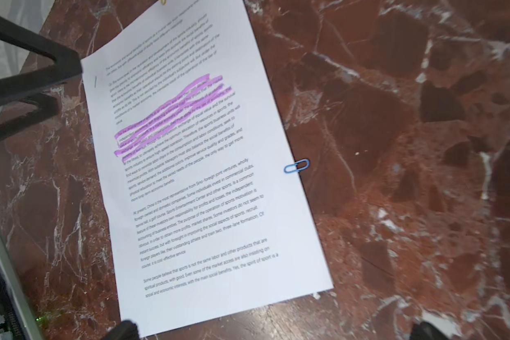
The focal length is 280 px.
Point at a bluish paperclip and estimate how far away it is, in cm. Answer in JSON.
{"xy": [299, 161], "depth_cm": 21.7}
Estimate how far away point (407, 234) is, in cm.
18.3
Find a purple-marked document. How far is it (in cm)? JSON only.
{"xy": [217, 251], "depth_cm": 24.1}
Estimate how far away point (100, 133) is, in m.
0.32
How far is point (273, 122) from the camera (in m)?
0.23
